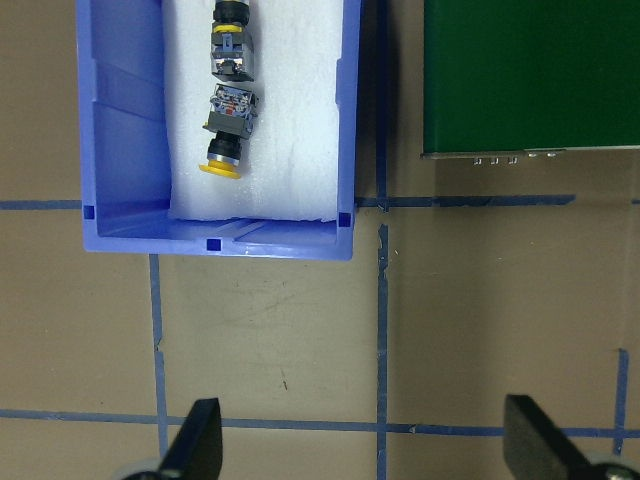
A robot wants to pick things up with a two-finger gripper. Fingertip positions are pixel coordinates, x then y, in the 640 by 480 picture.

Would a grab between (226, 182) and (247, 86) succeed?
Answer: No

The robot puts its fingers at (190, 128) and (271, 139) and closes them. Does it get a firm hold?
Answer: Yes

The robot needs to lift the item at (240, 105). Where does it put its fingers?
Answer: [[199, 126], [261, 141]]

